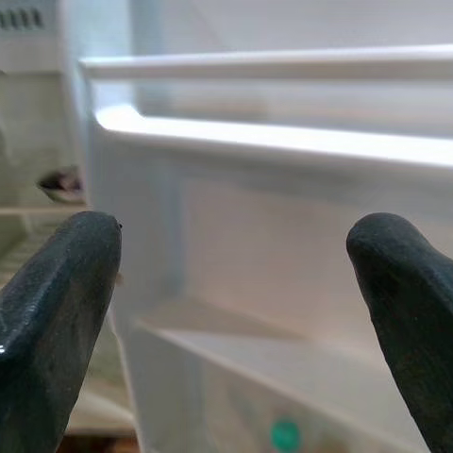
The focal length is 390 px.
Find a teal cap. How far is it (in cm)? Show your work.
Pixel: (284, 433)
Edges: (270, 435), (299, 435)
Apparent size = 299 - 270 = 29 px
Real size ≈ 3.2 cm
Distance = focal length × real size / apparent size = 390 × 3.2 / 29 = 43.0 cm
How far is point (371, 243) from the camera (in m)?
0.090
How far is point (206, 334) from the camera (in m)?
0.375
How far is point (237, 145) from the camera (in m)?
0.244
